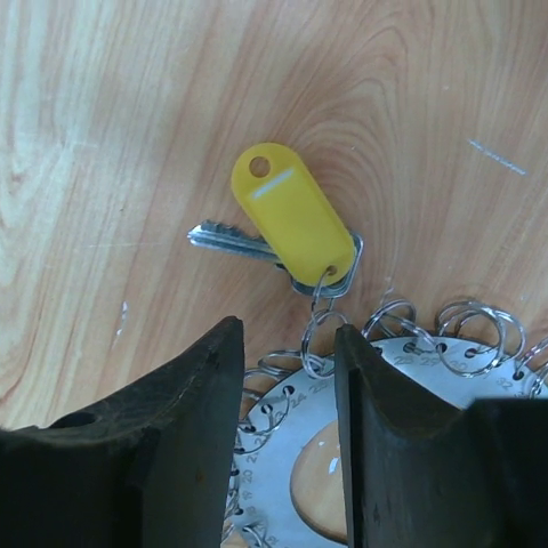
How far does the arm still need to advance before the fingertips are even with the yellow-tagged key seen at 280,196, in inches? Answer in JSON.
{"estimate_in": 1.1}
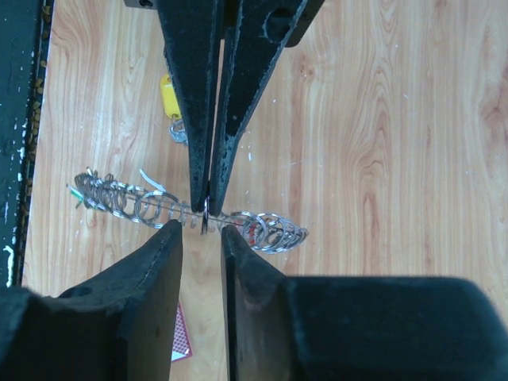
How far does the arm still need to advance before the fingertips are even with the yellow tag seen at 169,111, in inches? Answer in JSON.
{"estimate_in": 8.0}
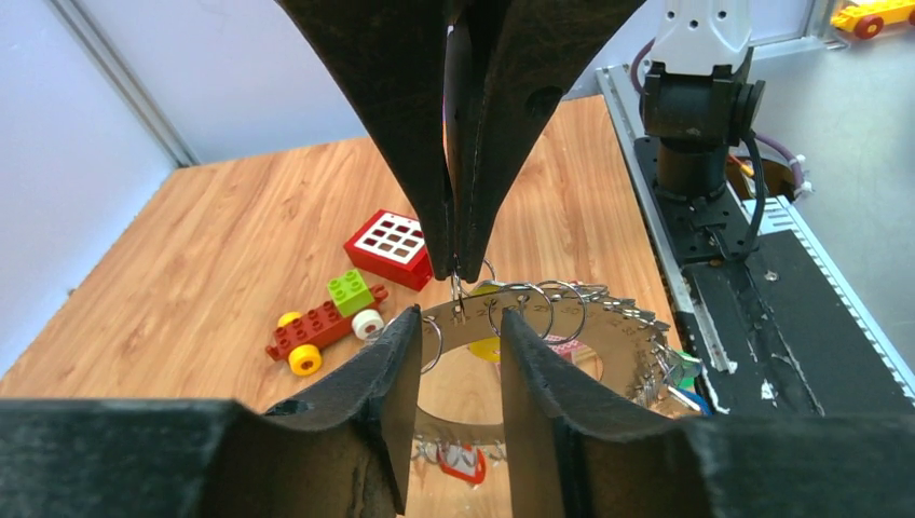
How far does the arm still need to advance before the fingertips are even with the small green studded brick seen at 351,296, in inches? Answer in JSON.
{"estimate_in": 6.3}
